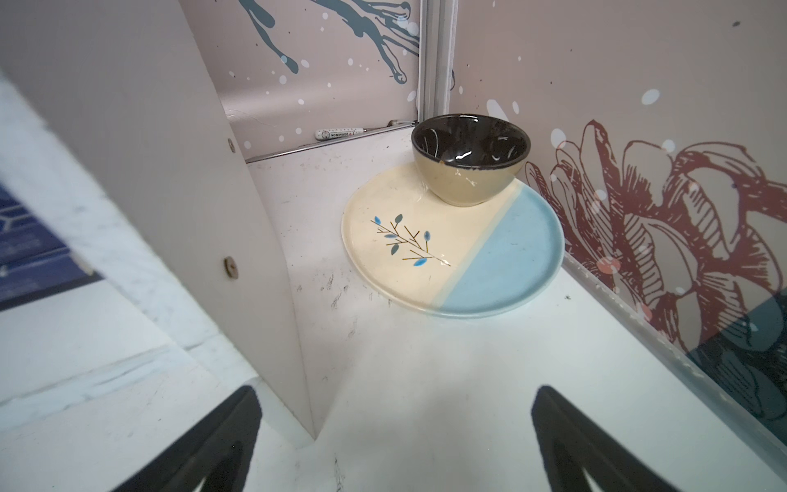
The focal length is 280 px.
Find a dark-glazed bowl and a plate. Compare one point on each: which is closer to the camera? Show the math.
Dark-glazed bowl: at (471, 151), depth ≈ 31.2 cm
Plate: at (457, 262), depth ≈ 24.3 cm
Depths: 24.3 < 31.2
Closer: plate
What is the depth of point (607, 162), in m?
0.254
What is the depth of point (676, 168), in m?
0.210
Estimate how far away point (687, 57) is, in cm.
18.7
